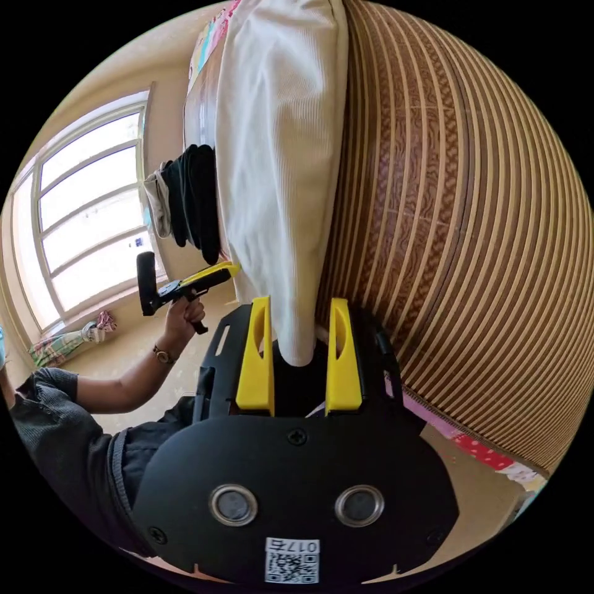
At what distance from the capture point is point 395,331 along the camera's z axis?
4.91 inches

